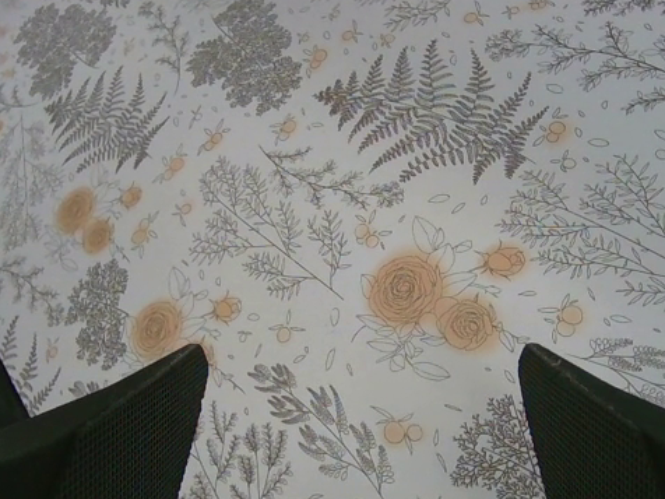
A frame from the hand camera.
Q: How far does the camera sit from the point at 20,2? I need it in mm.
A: Approx. 628mm
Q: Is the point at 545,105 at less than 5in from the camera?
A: No
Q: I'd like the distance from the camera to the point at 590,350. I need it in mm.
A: Approx. 251mm
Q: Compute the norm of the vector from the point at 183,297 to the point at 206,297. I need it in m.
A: Approx. 0.018m
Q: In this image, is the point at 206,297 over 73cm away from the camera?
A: No
